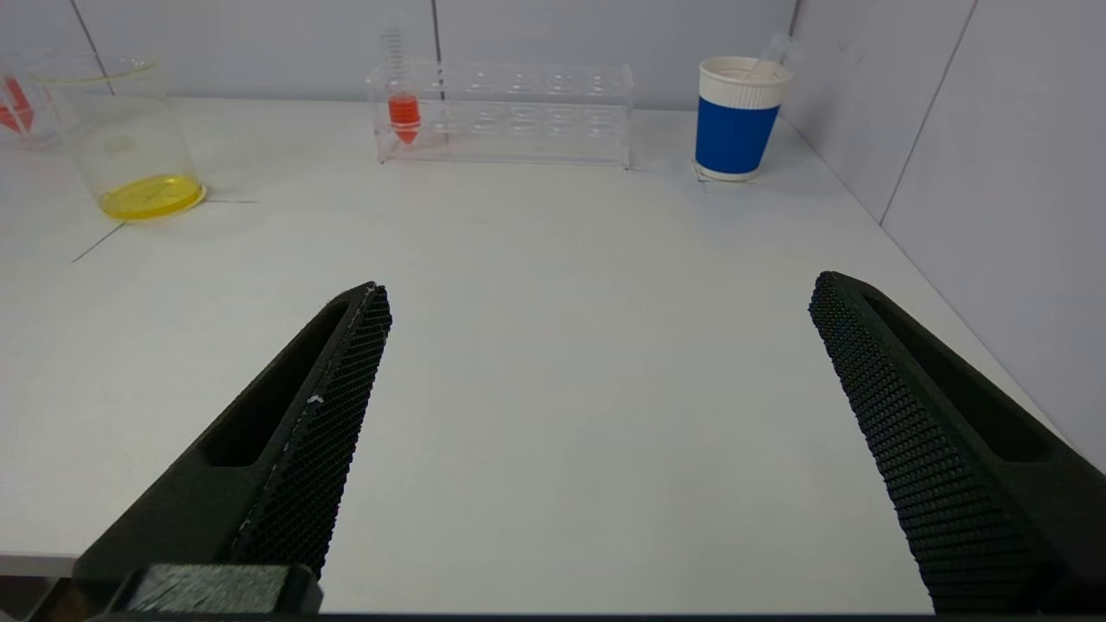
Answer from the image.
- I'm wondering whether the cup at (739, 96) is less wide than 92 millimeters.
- Yes.
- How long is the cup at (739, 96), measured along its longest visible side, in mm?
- 109 millimeters.
